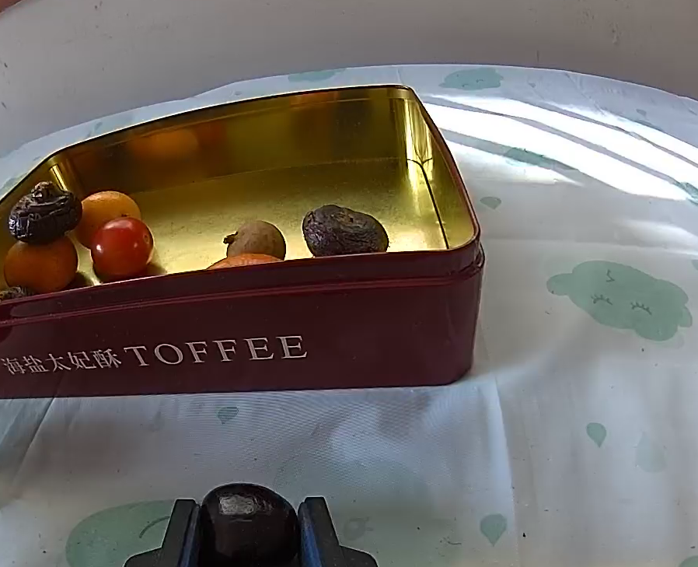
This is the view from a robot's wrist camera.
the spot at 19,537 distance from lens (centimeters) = 11.3
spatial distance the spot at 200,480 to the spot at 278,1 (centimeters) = 59.3
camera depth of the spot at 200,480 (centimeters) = 13.1
